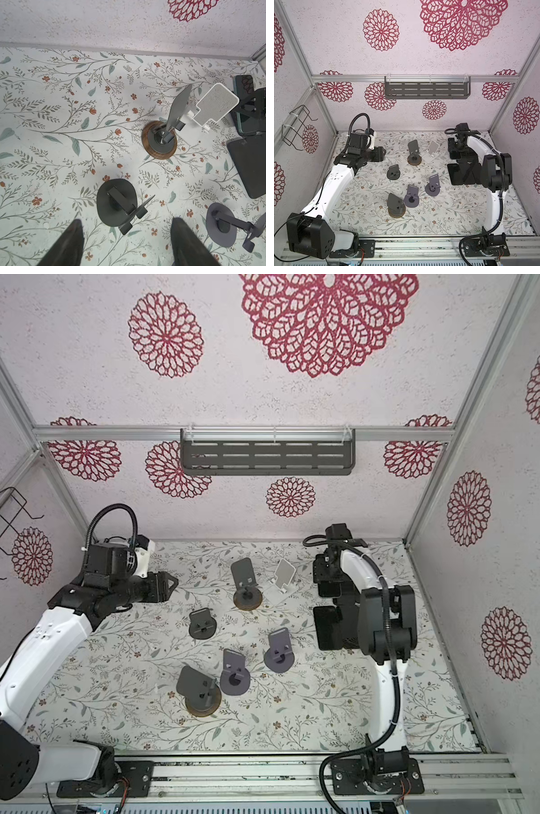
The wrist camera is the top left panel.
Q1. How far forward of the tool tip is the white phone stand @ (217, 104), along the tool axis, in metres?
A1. 0.295 metres

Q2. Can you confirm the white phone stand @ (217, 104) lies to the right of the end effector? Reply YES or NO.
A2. YES

